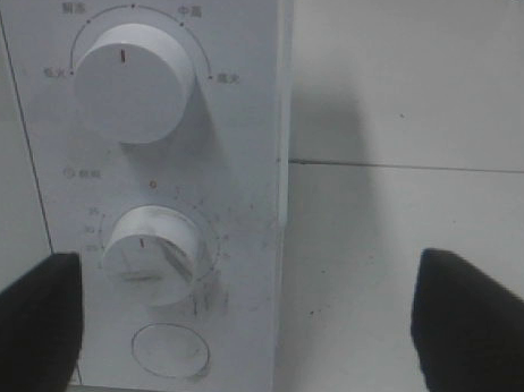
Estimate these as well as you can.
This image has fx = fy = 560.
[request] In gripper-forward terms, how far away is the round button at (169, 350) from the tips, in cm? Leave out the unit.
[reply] 10.8
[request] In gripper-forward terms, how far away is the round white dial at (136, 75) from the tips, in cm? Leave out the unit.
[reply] 7.3
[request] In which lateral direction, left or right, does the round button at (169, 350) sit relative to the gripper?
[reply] left
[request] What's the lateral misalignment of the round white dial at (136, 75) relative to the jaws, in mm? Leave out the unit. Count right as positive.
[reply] -34
